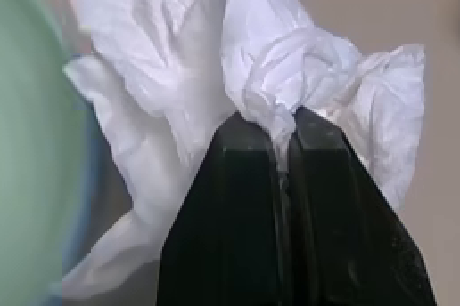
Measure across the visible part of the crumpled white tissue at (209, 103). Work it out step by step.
Actual size ≈ 6.2 cm
Endpoints: (93, 105), (423, 101)
Size in pixels = sqrt((423 - 93)^2 + (105 - 101)^2) = 330 px
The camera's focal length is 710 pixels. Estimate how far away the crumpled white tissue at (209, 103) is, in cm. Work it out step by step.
Distance = focal length * actual size / size in pixels = 710 * 6.2 / 330 = 13.3 cm
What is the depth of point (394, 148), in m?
0.124
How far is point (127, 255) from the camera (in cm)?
13.1
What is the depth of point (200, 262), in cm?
8.4
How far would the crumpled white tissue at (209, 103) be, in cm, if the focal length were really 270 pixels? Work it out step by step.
Distance = focal length * actual size / size in pixels = 270 * 6.2 / 330 = 5.1 cm
